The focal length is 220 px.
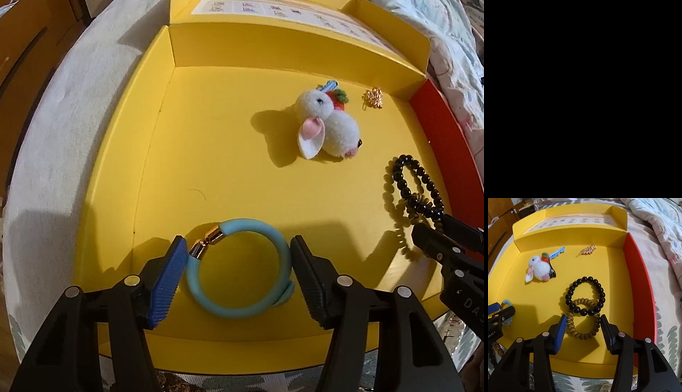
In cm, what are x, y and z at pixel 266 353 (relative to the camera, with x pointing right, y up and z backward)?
(1.5, -9.1, -9.9)

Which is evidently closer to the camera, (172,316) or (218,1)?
(172,316)

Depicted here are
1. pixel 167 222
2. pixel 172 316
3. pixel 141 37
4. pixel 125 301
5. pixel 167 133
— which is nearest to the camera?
pixel 125 301

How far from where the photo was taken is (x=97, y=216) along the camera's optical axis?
90 mm

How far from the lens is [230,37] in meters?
0.17

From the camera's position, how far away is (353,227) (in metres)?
0.14

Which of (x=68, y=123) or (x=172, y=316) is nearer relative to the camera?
(x=172, y=316)

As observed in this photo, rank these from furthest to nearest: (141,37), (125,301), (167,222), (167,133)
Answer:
(141,37) → (167,133) → (167,222) → (125,301)

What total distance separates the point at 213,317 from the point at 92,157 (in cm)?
15.2

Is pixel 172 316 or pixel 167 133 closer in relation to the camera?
pixel 172 316

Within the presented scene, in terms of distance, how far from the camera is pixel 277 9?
0.625 ft

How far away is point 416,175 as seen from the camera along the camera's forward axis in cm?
16.6

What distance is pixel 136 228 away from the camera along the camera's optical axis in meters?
0.13

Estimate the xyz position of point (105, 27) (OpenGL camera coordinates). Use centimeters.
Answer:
(-21.7, 26.8, -21.0)

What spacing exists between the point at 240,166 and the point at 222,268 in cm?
7.3

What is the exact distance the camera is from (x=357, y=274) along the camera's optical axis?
13.1cm

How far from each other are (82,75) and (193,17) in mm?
152

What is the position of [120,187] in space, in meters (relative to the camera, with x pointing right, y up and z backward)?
(-0.073, 0.005, -0.116)

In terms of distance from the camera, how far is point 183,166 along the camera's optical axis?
153mm

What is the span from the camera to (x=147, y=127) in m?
0.15

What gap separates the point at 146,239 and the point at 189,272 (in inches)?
1.57

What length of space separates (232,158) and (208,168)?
0.02m

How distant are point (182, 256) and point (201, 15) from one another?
0.22 metres
